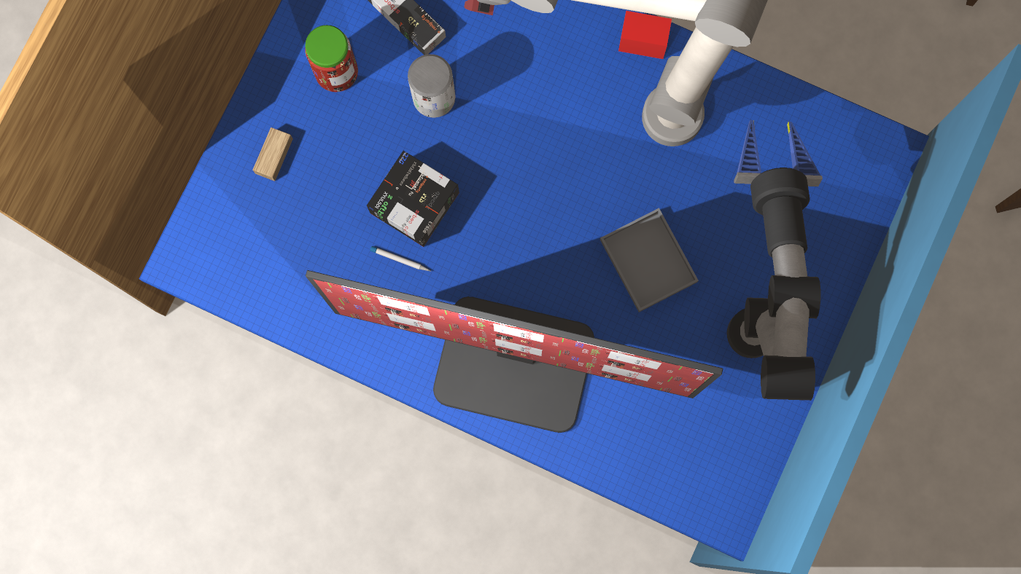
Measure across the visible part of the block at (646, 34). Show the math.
Real size ~ 7.0 cm
Edges: (622, 30), (667, 38)
Size in pixels = sqrt((667 - 622)**2 + (38 - 30)**2) = 46 px
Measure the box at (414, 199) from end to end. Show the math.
Real size ~ 10.6 cm
Edges: (383, 179), (443, 217)
Size in pixels = sqrt((443 - 383)**2 + (217 - 179)**2) = 71 px
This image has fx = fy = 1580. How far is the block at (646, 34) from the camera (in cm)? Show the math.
Depth = focal length * real size / size in pixels = 1580 * 7.0 / 46 = 240.4 cm
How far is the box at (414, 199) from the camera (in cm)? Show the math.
Depth = focal length * real size / size in pixels = 1580 * 10.6 / 71 = 235.9 cm
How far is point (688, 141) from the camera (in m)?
2.437
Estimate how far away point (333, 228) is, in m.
2.423
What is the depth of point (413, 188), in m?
2.371
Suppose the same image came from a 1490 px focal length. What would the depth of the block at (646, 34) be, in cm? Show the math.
Depth = focal length * real size / size in pixels = 1490 * 7.0 / 46 = 226.7 cm
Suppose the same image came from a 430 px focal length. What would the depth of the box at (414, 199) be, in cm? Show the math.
Depth = focal length * real size / size in pixels = 430 * 10.6 / 71 = 64.2 cm
